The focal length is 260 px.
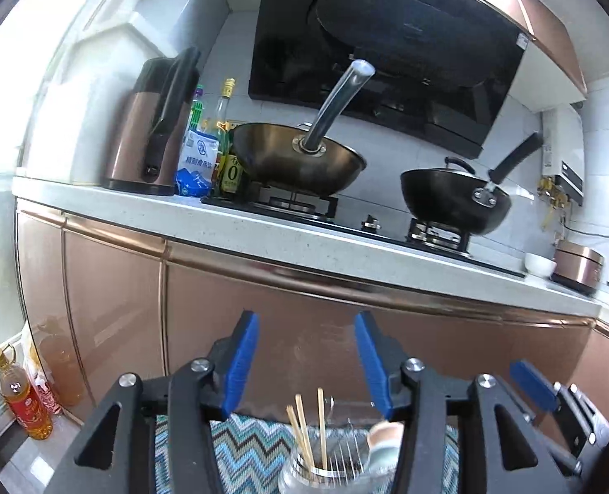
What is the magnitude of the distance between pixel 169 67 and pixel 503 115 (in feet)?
4.222

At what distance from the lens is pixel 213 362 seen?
0.080m

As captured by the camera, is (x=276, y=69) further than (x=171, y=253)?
Yes

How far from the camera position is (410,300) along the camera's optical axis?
0.328m

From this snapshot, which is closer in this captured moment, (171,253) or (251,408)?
(171,253)

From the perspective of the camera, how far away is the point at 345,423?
374 mm

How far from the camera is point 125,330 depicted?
342 millimetres

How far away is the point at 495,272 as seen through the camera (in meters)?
0.352

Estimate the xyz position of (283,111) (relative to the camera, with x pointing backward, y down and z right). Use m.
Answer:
(-0.814, -0.484, -0.076)

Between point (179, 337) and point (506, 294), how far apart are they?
0.536 metres

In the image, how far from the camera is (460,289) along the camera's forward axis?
1.048ft

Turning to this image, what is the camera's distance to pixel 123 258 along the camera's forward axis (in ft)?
1.046

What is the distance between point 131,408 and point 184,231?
0.283 metres

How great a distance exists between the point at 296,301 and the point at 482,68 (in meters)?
0.806

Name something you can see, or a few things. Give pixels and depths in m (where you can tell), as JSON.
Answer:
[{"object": "zigzag-patterned cloth", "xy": [249, 464], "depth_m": 0.266}, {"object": "white countertop", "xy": [311, 240], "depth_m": 0.307}, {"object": "metal wire utensil holder", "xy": [332, 472]}, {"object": "kettle", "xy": [150, 129], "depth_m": 0.334}]

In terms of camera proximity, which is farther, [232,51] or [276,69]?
[232,51]

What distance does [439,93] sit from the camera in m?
0.649

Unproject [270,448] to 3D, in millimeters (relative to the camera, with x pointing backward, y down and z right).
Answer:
(-306, 319, -54)
